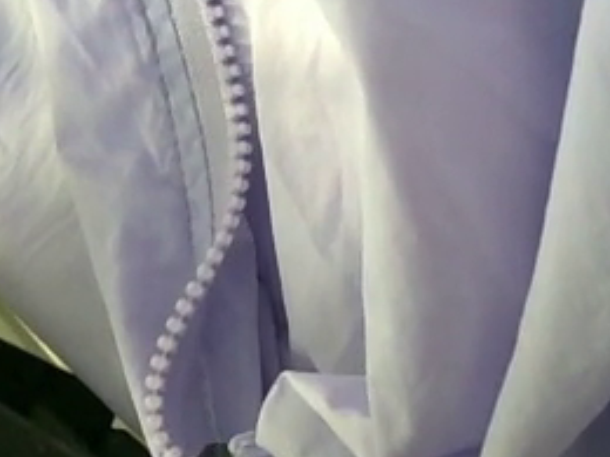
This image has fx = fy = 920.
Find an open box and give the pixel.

not in frame

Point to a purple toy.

can't see any purple toy

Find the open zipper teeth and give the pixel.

x=238, y=139

